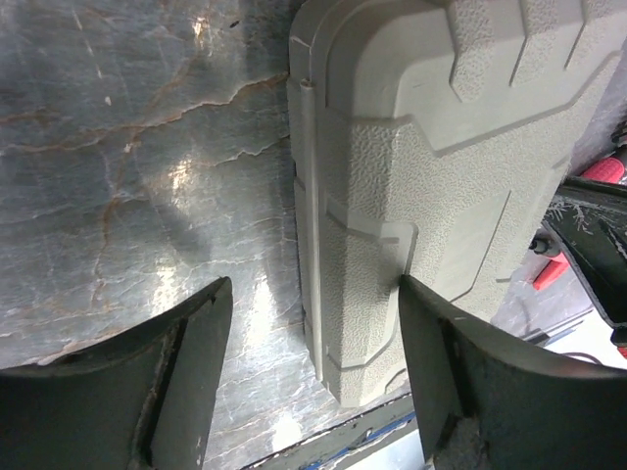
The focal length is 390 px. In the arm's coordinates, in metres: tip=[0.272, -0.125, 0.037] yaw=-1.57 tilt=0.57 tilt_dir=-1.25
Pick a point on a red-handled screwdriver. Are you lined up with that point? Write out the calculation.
Red-handled screwdriver: pixel (608, 170)
Where the gripper would land: (314, 286)
Gap right in the picture ≈ 0.278 m
Gap up in the picture ≈ -0.040 m (measured parallel to the ground, though from here the point appears above the landing spot)
Picture right, in the arm's axes = (cos(yaw), sin(yaw)) = (cos(-1.57), sin(-1.57)) = (0.001, -1.000)
Picture up, in the arm's axes = (-sin(yaw), cos(yaw)) = (1.000, 0.001)
Move = gap right × picture right + gap up × picture up = 0.278 × (0.001, -1.000) + (-0.040) × (1.000, 0.001) = (-0.040, -0.278) m
Goal = tip + move = (0.272, -0.125) + (-0.040, -0.278) = (0.232, -0.403) m
Length of the move = √((-0.040)² + (-0.278)²) = 0.281 m
Lined up (within 0.02 m)? 0.281 ≥ 0.02, so no
